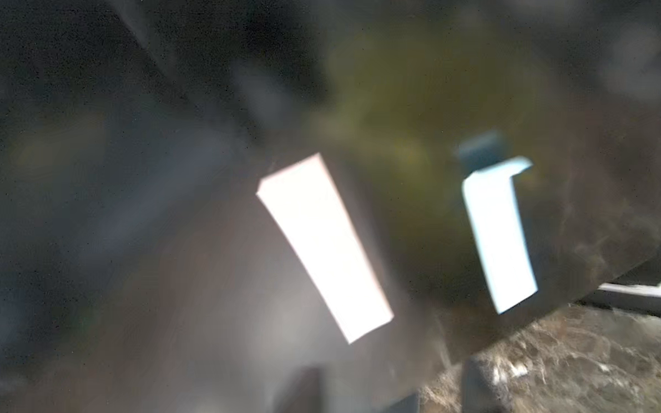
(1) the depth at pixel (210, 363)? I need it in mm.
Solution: Approx. 172 millimetres.
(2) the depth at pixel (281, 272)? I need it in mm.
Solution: Approx. 147 millimetres.
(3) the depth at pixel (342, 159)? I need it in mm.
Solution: Approx. 121 millimetres.
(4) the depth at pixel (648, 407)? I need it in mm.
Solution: Approx. 381 millimetres.
